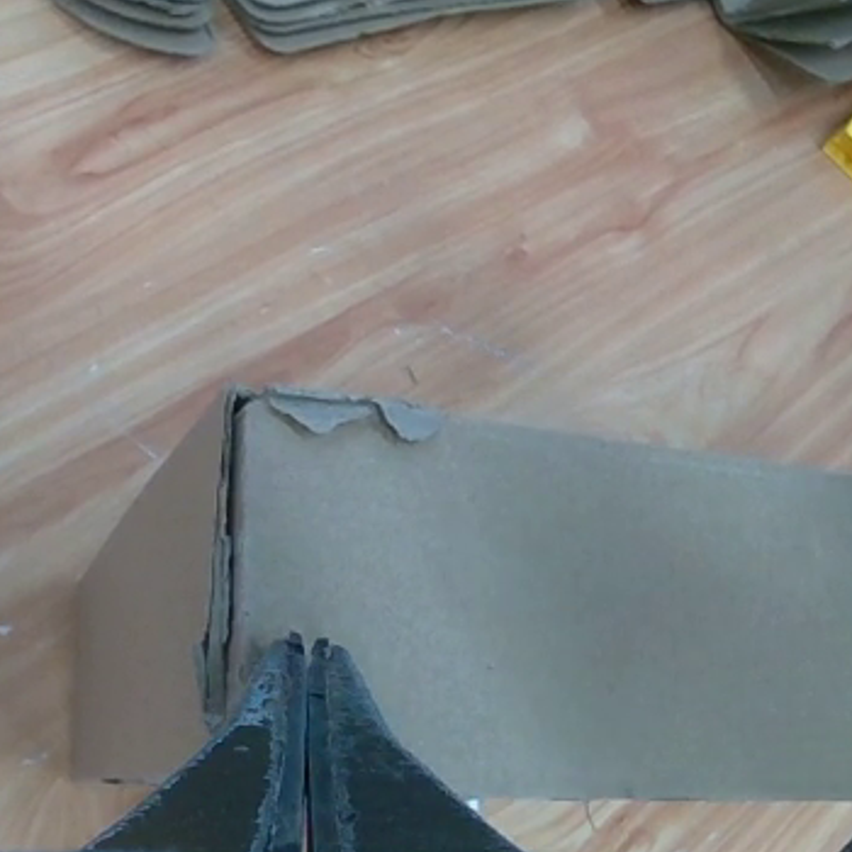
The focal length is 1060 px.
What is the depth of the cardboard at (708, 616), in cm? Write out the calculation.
Real size: about 5.8 cm
Opposite edges: (700, 796), (716, 456)
Apparent size = sqrt((716 - 700)^2 + (796 - 456)^2) = 340 px
Depth = focal length * real size / apparent size = 1060 * 5.8 / 340 = 18.1 cm
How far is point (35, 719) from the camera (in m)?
0.31
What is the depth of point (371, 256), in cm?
38.4
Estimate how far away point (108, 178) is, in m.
0.35
